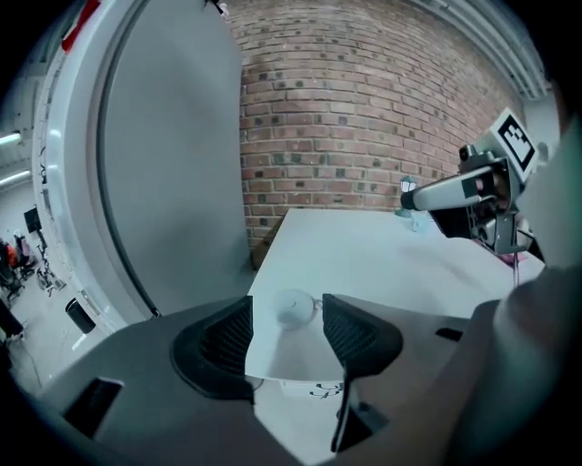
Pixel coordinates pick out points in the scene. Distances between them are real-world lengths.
A straight line from the spot at (249,229) to the spot at (322,288) would be 580 millimeters long.
The spot at (249,229) lies at roughly 701 millimeters from the camera.
Seen from the camera, the spot at (309,149) lies at a depth of 539 millimeters.
Seen from the camera, the spot at (322,288) lies at a depth of 189 millimeters.
Taking the spot at (183,135) as the reference, the spot at (365,199) is farther away by 389 millimeters.
The straight-line distance between the spot at (246,173) and the spot at (365,199) is 570 millimeters.
